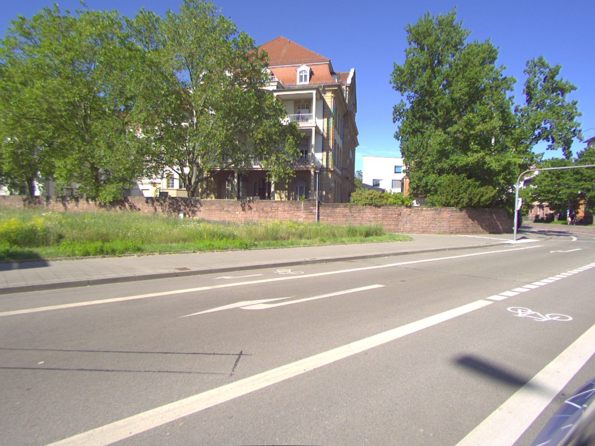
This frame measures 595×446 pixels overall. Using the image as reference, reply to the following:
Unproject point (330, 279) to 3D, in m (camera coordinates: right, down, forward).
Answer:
(0.82, 1.34, 9.18)

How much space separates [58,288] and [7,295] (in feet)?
2.87

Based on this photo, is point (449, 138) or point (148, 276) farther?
point (449, 138)

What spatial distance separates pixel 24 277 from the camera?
7709 mm

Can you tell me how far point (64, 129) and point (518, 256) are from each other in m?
38.8

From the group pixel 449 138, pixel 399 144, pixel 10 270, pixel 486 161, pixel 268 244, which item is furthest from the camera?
pixel 399 144

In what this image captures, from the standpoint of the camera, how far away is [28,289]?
7091 mm

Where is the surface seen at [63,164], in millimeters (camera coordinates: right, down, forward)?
(-20546, -4894, 31373)

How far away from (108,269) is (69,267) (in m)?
0.96

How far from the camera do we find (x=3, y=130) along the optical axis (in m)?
29.2

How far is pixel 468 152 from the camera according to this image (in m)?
34.3

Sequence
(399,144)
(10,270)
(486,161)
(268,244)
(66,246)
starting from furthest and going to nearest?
(399,144) > (486,161) > (268,244) > (66,246) > (10,270)

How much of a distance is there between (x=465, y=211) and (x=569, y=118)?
401 inches

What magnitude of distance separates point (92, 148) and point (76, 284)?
30.1 metres

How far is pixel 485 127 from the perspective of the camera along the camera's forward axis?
104 ft

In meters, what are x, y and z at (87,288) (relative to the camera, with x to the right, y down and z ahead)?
(-4.36, 1.30, 7.46)

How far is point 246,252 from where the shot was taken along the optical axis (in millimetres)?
13145

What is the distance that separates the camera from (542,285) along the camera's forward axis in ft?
28.9

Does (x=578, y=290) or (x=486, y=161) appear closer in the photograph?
(x=578, y=290)

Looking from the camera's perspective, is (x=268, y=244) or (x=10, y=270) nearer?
(x=10, y=270)

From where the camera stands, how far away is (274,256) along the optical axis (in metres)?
12.5

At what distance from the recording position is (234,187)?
4232 centimetres

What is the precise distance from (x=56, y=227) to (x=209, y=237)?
5.29 meters
